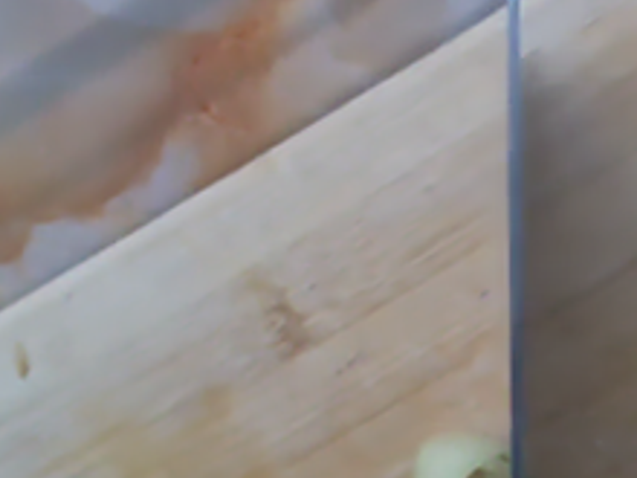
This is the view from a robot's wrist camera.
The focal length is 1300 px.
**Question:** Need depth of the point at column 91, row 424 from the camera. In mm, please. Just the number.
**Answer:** 282

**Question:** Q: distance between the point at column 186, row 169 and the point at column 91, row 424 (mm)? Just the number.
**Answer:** 58

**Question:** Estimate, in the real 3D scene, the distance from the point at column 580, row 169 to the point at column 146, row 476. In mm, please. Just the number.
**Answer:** 111

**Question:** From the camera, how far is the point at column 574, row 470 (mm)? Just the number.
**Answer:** 265

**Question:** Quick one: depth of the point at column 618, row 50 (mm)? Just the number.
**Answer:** 258

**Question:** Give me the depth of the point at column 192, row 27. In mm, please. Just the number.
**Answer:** 292

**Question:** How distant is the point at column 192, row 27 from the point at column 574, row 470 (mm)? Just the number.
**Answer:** 125

